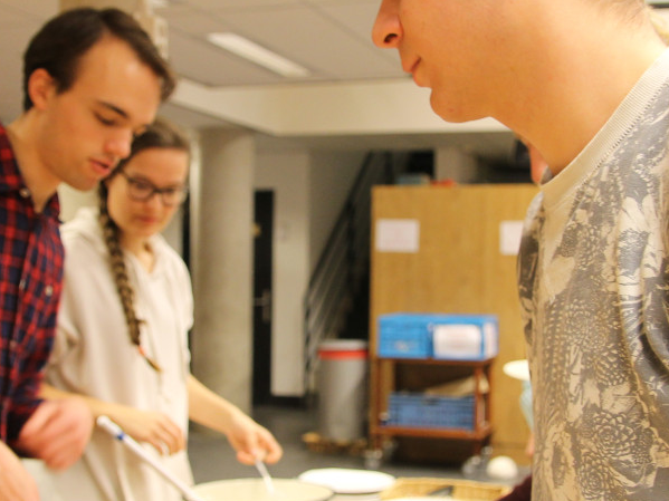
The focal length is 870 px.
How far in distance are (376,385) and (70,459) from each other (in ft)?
18.7

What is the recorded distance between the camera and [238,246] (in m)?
8.35

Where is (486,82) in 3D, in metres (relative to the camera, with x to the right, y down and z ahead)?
(0.13, -0.14, 0.74)

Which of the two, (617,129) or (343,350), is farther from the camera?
(343,350)

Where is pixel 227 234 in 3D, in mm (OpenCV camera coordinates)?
(-1011, -141, 8300)

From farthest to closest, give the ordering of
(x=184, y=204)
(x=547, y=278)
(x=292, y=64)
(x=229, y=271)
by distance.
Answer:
(x=184, y=204) → (x=229, y=271) → (x=292, y=64) → (x=547, y=278)

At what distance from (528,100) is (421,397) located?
6.26 m

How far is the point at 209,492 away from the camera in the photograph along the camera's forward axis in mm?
1778

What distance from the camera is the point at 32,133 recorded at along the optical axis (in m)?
1.72

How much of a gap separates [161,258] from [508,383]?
5151 millimetres

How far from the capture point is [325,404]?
7748 millimetres

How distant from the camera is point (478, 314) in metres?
7.18

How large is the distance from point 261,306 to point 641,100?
400 inches

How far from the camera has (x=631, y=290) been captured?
2.10ft

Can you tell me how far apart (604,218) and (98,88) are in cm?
123

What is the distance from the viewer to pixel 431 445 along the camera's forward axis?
7201 mm

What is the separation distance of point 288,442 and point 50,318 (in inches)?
254

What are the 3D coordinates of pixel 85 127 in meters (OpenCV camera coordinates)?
(-0.47, -0.23, 1.69)

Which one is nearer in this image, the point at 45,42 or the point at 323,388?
the point at 45,42

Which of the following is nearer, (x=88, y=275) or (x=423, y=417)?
(x=88, y=275)

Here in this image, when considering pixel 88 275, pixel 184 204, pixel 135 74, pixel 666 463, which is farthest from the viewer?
pixel 184 204

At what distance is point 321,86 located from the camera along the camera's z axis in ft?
27.2

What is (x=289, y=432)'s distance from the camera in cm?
857
